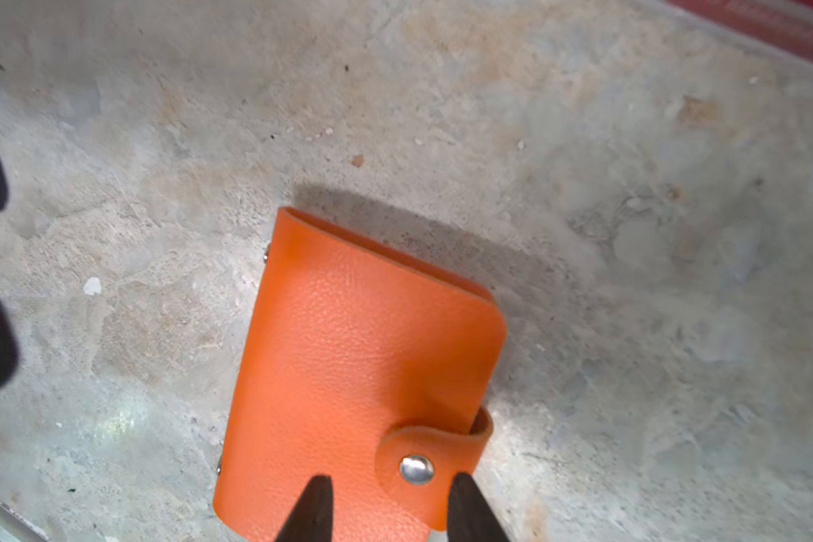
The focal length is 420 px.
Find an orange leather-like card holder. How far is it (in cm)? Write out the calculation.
Position in the image: (362, 363)
Opposite edges: (236, 384), (484, 446)
Apparent size = sqrt((484 - 236)**2 + (446 - 384)**2) = 256 px
True size ~ 7.8 cm
Depth = focal length * true size / apparent size = 420 * 7.8 / 256 = 12.8 cm
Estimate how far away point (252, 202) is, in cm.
13.9
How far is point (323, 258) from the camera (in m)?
0.12
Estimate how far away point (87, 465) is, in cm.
18.3
